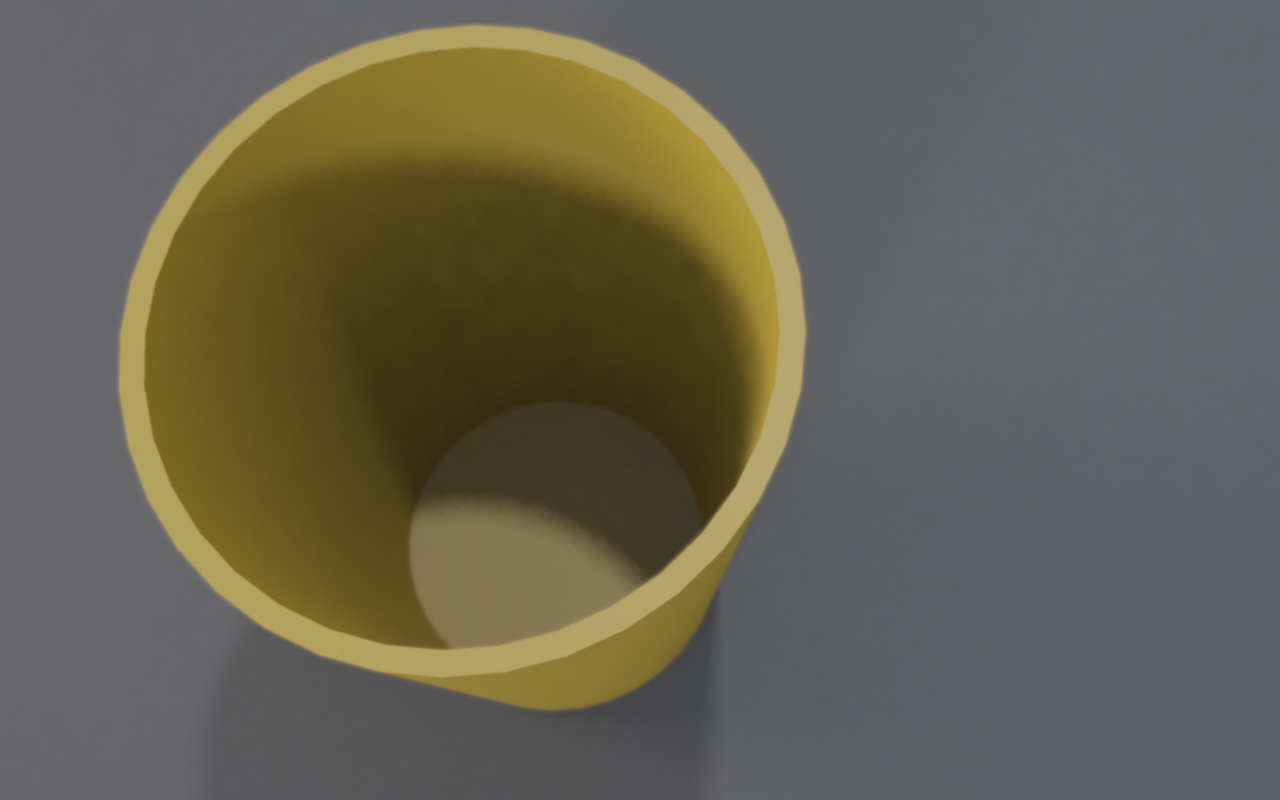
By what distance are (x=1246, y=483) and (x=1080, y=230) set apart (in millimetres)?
54

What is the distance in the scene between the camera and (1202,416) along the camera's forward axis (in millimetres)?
314

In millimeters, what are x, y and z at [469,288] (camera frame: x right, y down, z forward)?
(-26, -17, 277)

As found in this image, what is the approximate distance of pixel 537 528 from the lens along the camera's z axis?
31.1 centimetres

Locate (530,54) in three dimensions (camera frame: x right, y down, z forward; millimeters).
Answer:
(-13, -43, 223)

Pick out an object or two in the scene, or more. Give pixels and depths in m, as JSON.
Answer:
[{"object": "cup", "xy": [467, 362], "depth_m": 0.297}]

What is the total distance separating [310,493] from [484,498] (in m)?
0.054

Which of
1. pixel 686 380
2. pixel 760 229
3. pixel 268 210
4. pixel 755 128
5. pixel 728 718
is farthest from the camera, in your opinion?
pixel 755 128

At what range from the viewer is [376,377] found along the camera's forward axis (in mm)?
281

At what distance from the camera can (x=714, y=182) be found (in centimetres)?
22.1

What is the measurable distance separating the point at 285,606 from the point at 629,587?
11.0 centimetres

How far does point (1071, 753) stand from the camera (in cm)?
29.8

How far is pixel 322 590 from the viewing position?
0.244 metres

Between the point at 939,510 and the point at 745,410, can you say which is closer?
the point at 745,410

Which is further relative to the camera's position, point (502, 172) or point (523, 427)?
point (523, 427)

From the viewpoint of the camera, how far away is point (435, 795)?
0.992 ft

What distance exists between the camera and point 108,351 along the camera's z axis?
0.331 metres

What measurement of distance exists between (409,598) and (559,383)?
45mm
